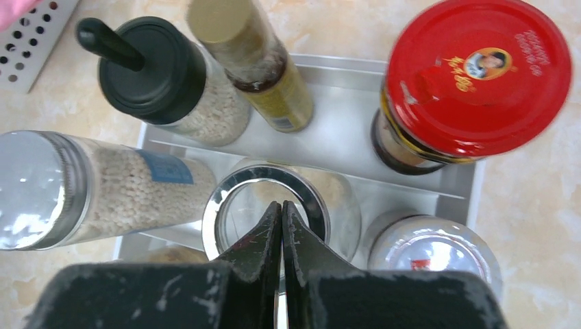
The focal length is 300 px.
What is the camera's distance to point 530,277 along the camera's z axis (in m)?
0.22

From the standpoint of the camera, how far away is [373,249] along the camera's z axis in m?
0.16

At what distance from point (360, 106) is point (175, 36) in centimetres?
15.5

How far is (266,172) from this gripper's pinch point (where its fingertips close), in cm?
2.2

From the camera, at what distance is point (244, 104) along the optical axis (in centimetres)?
26.2

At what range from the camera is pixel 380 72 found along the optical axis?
22.0 cm

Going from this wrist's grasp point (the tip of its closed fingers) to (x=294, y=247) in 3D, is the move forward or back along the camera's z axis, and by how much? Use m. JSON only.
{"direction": "back", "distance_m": 0.061}

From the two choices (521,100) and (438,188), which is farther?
(438,188)

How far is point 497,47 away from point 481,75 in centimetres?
1.2

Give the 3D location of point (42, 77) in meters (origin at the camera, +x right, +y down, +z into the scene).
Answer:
(-0.285, -0.102, 0.335)

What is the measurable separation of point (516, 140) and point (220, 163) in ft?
0.74

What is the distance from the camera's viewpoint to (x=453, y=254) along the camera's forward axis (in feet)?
0.47

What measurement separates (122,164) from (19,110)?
0.920ft

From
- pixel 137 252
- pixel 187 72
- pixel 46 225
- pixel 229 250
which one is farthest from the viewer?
pixel 137 252

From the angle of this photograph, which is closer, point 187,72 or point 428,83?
point 428,83

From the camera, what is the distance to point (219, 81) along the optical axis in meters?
0.21

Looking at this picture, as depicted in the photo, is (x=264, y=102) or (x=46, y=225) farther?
(x=264, y=102)

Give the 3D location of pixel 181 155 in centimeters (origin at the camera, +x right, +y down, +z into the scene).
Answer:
(-10.6, -1.0, 28.6)

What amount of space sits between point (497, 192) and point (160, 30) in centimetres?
26.8

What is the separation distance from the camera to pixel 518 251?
0.23 metres

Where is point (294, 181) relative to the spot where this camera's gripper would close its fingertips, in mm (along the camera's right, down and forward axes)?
(6, -13, 7)

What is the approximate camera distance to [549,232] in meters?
0.22

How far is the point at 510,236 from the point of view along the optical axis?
0.23 metres

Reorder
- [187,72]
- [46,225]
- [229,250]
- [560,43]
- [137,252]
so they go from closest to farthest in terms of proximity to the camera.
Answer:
[229,250]
[560,43]
[46,225]
[187,72]
[137,252]

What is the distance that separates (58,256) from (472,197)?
39.1cm

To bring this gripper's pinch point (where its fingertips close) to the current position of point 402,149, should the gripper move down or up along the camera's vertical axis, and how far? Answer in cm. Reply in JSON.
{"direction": "up", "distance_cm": 3.0}

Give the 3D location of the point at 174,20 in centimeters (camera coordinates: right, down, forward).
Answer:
(-12.2, -15.3, 30.7)
